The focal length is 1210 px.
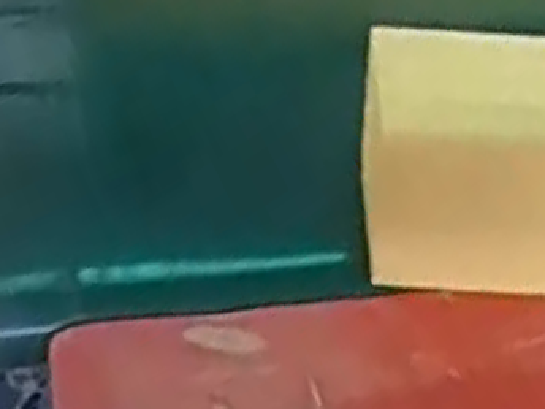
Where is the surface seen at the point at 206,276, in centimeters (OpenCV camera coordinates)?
(-4.3, 4.6, 79.1)

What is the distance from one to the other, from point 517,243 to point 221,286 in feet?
0.609

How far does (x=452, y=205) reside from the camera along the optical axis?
0.726 metres

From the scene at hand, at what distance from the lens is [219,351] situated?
0.710m

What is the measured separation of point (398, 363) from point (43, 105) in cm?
34.5

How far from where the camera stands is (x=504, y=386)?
2.321 feet

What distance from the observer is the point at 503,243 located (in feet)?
2.423

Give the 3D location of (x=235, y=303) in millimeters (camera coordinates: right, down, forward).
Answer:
(-23, 61, 752)

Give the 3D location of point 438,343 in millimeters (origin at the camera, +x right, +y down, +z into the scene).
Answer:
(98, 81, 725)

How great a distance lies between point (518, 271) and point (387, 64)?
0.495ft

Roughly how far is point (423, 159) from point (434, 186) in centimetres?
2.0

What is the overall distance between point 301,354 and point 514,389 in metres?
0.123

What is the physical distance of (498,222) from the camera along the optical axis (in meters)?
0.731

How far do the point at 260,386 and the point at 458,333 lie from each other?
127mm

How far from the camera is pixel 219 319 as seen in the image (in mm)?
731

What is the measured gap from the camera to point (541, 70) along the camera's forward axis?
0.751 meters

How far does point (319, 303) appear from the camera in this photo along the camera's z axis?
0.755 metres

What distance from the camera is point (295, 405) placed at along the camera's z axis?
0.684 m
